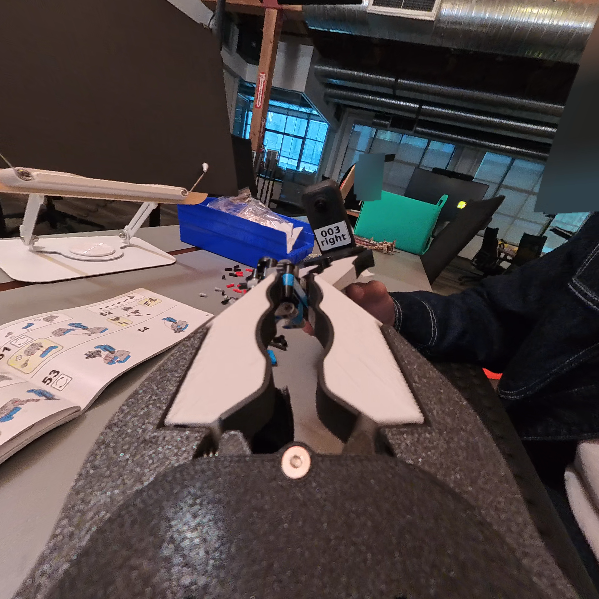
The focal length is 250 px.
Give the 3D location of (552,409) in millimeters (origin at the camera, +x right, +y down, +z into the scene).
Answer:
(293, 127, 290)

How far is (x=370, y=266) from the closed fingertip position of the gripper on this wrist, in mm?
115

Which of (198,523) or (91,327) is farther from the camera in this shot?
(91,327)

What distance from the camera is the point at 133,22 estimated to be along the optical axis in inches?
13.98

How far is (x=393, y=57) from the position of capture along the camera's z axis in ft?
12.83

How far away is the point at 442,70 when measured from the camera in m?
3.82

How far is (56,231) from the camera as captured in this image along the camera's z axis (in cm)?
185.2

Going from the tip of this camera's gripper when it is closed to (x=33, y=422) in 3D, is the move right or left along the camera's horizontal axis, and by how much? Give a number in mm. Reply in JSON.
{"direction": "left", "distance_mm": 175}

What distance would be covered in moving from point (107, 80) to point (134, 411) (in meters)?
0.47

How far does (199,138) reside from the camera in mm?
455

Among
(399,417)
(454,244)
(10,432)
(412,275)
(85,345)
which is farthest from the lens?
(454,244)

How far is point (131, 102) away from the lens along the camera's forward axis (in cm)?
35.7

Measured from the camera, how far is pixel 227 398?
6.8cm

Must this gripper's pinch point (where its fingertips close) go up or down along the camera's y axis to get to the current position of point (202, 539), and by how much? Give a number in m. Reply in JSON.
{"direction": "down", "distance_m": 0.054}

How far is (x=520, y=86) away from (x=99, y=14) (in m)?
5.39

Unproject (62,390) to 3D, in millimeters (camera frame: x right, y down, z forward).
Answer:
(-192, 74, 204)

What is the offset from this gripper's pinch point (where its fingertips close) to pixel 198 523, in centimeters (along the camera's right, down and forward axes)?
(-1.8, 5.3, -10.9)

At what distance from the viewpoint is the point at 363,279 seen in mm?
698

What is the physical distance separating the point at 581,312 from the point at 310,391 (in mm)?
282

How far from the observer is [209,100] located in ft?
1.54

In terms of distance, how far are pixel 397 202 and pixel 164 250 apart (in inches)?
46.09

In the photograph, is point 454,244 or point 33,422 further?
point 454,244

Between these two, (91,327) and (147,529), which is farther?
(91,327)

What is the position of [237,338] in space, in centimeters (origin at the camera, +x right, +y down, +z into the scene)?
(-2.2, 1.4, 8.8)

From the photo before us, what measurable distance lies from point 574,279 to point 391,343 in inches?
12.36

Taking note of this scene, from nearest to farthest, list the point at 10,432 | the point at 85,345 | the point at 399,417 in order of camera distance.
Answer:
1. the point at 399,417
2. the point at 10,432
3. the point at 85,345

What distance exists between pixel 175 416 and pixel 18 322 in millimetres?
297
